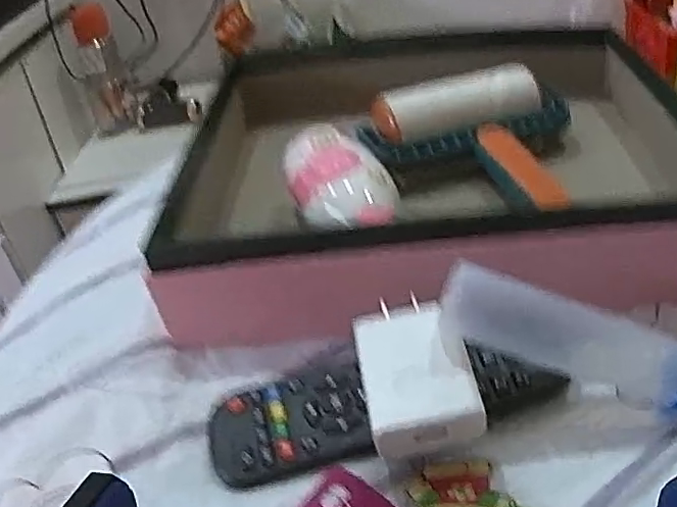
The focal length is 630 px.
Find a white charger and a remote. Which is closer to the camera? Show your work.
White charger: pixel (420, 387), depth: about 21.6 cm
Remote: pixel (301, 423), depth: about 23.9 cm
Comparison: 21.6 < 23.9
Closer: white charger
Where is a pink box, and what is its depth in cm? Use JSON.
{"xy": [659, 220], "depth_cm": 24.7}
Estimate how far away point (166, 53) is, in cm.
117.1
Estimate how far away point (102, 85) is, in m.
1.05
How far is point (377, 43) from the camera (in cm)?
41.9
